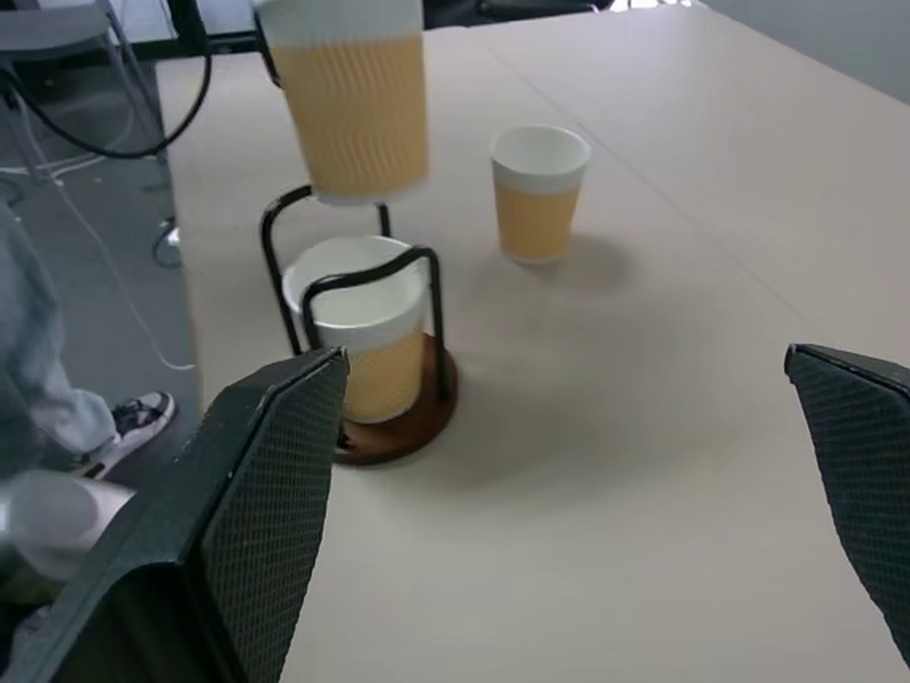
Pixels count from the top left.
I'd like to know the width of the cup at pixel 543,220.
5.6 centimeters
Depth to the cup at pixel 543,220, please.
43.9 centimeters
